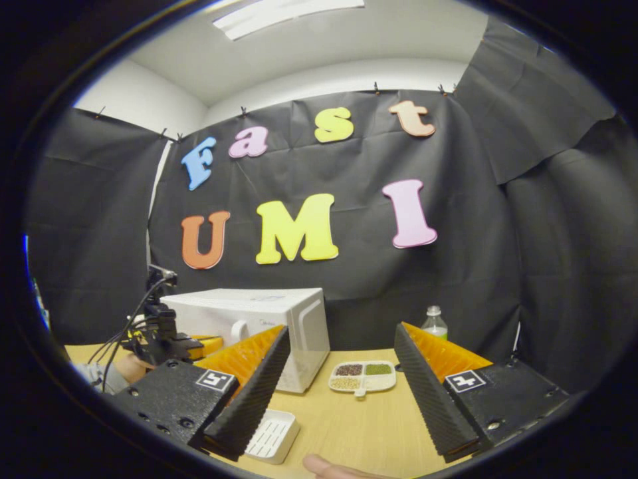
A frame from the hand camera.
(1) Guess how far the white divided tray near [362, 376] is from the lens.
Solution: 40.8 cm.
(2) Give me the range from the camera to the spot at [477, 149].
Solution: 66.5 cm.
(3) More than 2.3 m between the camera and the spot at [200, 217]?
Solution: No.
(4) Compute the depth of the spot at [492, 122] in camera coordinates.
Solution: 53.4 cm.
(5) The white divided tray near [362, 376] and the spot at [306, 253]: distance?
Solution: 54.3 cm.
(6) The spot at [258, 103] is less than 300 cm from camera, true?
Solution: Yes.
